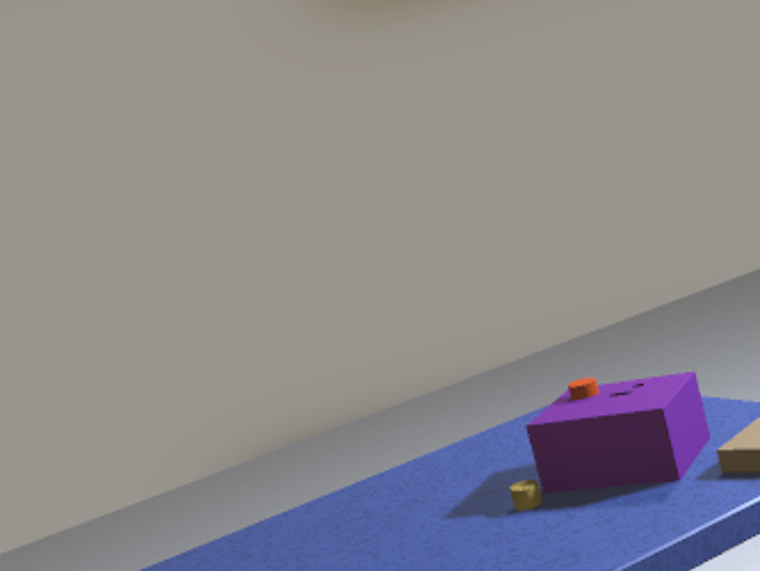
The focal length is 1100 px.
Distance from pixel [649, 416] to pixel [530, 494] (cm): 13.3
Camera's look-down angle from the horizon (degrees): 5
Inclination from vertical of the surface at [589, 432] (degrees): 0
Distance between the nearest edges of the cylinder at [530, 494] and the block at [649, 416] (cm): 1.5
